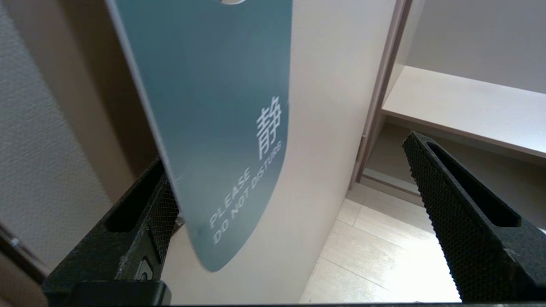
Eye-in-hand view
- what depth is the spot at (107, 177) at
a) 60 millimetres
b) 131 millimetres
- b
- How far into the scene is the spot at (276, 155), counting from the camera?
a) 88 millimetres
b) 164 millimetres
- b
- am i right that the spot at (193, 186) is further from camera than the spot at (309, 170)
a) Yes
b) No
- b
- Give me the range from the camera to the spot at (237, 135).
a) 188 millimetres
b) 491 millimetres
c) 304 millimetres
d) 116 millimetres
- d
